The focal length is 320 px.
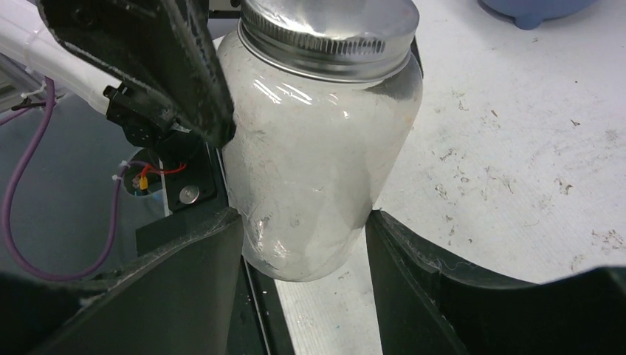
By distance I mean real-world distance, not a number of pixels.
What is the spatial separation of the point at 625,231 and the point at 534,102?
0.601ft

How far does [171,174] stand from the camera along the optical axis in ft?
1.54

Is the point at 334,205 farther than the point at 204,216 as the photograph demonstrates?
No

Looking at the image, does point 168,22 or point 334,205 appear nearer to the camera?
point 168,22

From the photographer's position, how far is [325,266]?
14.6 centimetres

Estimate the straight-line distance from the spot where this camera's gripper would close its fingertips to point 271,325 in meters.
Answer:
0.25

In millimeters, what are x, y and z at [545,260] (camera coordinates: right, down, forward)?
(244, 87, 329)

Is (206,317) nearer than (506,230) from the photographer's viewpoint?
Yes

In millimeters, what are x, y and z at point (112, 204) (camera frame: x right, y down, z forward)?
(-294, 41, 471)

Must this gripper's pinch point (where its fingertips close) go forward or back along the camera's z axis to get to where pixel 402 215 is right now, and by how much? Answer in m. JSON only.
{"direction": "forward", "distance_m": 0.233}

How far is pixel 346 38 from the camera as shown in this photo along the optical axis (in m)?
0.07

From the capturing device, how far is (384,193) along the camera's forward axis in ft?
1.31

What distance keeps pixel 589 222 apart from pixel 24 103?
902 millimetres

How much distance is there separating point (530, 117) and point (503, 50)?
128mm

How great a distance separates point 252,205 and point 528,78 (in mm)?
482

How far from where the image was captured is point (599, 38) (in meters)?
0.45

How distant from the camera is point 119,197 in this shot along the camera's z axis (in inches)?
18.79

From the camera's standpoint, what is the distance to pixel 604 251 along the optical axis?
32.3 cm

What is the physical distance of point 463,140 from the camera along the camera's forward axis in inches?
16.33

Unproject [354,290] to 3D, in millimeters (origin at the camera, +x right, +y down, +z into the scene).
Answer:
(48, 124, 352)

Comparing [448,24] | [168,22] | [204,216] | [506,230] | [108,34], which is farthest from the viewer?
[448,24]

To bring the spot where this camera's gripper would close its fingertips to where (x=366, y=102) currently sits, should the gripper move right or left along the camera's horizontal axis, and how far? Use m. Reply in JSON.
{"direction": "right", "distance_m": 0.018}

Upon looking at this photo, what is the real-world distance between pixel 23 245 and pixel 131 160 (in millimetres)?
193

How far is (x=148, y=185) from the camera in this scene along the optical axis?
474mm

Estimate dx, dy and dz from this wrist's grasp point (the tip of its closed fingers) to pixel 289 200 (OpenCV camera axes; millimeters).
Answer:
(-4, -11, -42)

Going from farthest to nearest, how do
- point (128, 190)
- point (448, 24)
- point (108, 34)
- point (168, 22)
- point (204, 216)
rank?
point (448, 24) > point (128, 190) > point (204, 216) > point (108, 34) > point (168, 22)

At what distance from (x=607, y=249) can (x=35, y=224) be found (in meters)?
0.74
